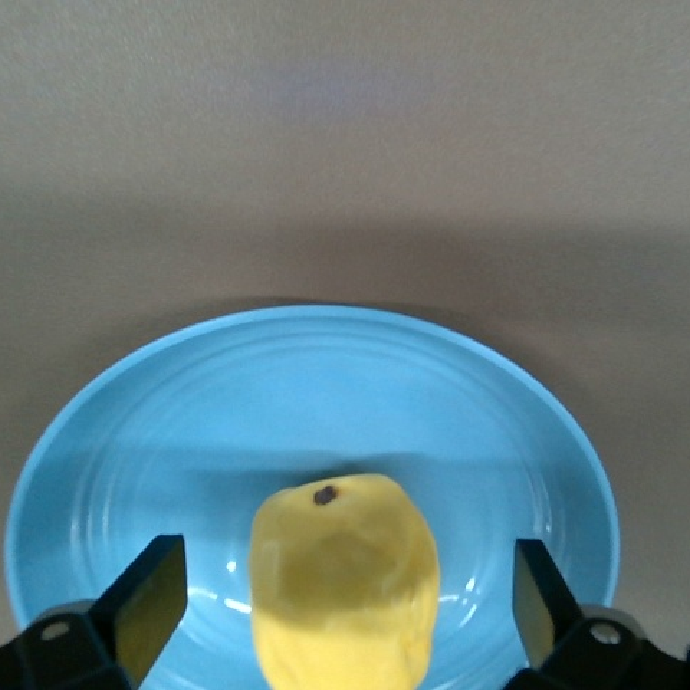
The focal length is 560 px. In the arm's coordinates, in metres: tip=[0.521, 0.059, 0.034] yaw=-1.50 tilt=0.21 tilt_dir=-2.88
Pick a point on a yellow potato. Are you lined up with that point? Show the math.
Yellow potato: pixel (342, 577)
Going straight down, the gripper lands at: (355, 549)
Error right in the image ≈ -0.003 m
Error up in the image ≈ 0.000 m
Image right, in the arm's axes = (cos(yaw), sin(yaw)) = (cos(-1.50), sin(-1.50)) = (0.071, -0.997)
Image up, in the arm's axes = (-sin(yaw), cos(yaw)) = (0.997, 0.071)
Move = error right × image right + error up × image up = -0.003 × (0.071, -0.997) + 0.000 × (0.997, 0.071) = (0.000, 0.003) m
Goal = tip + move = (0.521, 0.059) + (0.000, 0.003) = (0.521, 0.062) m
Distance to move = √(0.000² + 0.003²) = 0.003 m
Lined up (within 0.02 m)? 0.003 < 0.02, so yes
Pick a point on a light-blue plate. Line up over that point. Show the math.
Light-blue plate: pixel (217, 417)
Going straight down, the gripper lands at: (355, 549)
Error right in the image ≈ -0.044 m
Error up in the image ≈ 0.029 m
Image right, in the arm's axes = (cos(yaw), sin(yaw)) = (cos(-1.50), sin(-1.50)) = (0.071, -0.997)
Image up, in the arm's axes = (-sin(yaw), cos(yaw)) = (0.997, 0.071)
Move = error right × image right + error up × image up = -0.044 × (0.071, -0.997) + 0.029 × (0.997, 0.071) = (0.026, 0.046) m
Goal = tip + move = (0.521, 0.059) + (0.026, 0.046) = (0.547, 0.105) m
Distance to move = √(0.026² + 0.046²) = 0.053 m
Lined up before the move (within 0.02 m)? 0.053 ≥ 0.02, so no
